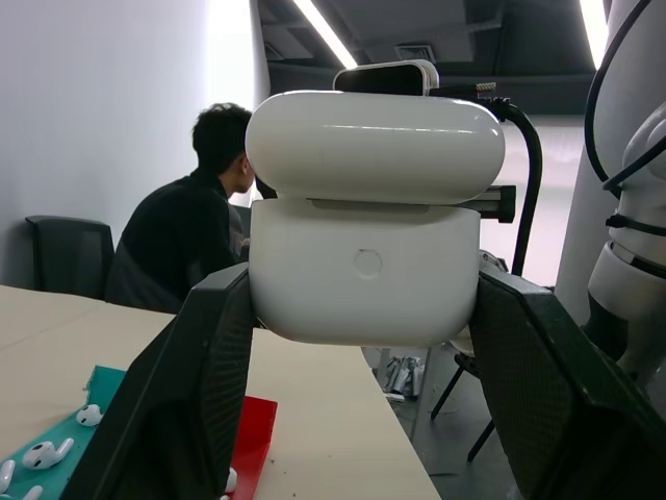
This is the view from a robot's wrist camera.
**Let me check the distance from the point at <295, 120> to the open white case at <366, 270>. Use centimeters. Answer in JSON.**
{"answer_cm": 3.3}

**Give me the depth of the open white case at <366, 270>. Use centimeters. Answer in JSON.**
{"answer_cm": 8.7}

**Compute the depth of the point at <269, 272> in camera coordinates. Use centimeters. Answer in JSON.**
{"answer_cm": 8.8}

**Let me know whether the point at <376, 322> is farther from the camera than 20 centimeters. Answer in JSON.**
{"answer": false}

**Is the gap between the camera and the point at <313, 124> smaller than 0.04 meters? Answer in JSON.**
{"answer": false}

